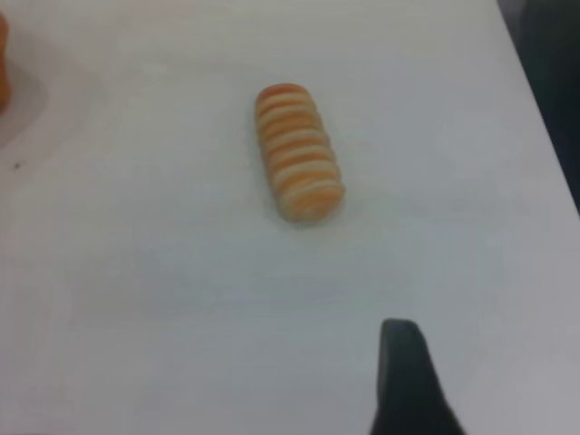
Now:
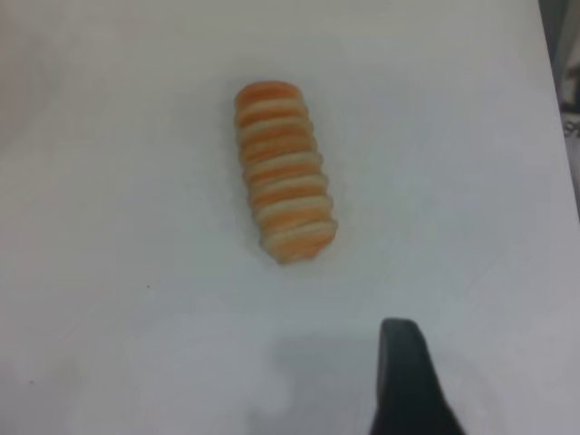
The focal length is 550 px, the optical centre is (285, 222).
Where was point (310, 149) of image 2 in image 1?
[318, 128]
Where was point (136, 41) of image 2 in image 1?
[175, 69]
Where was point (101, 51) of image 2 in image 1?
[147, 77]
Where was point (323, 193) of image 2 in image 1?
[330, 161]
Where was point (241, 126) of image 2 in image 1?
[259, 117]
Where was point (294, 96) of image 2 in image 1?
[304, 92]
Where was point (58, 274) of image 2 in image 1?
[99, 236]
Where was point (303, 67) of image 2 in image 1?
[312, 83]
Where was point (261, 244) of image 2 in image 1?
[277, 206]
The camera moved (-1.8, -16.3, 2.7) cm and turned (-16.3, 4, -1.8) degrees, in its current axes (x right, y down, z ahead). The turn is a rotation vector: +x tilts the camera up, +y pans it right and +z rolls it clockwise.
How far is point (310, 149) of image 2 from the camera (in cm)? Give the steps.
Match in image 1: (318, 128)
Lens distortion: small
Corrected for the turn = (318, 128) rotated by (16.3, -4, 1.8) degrees = (286, -45)
Shift in y = -45 - 149 = -194 px
Pixels from centre = -45 - 222 = -267 px
Depth = (focal length * move down - pixels from centre * move ahead) / shift = (550 * (-16.3) - (-267) * 2.7) / (-194) = (-8965 - (-720.9)) / (-194) = -8244.1 / (-194) = 42.5 cm
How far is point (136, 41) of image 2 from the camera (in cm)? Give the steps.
Match in image 1: (175, 69)
Lens distortion: small
Corrected for the turn = (175, 69) rotated by (16.3, -4, 1.8) degrees = (125, -129)
Shift in y = -129 - 41 = -170 px
Pixels from centre = -129 - 222 = -351 px
Depth = (focal length * move down - pixels from centre * move ahead) / shift = (550 * (-16.3) - (-351) * 2.7) / (-170) = (-8965 - (-947.7)) / (-170) = -8017.3 / (-170) = 47.2 cm
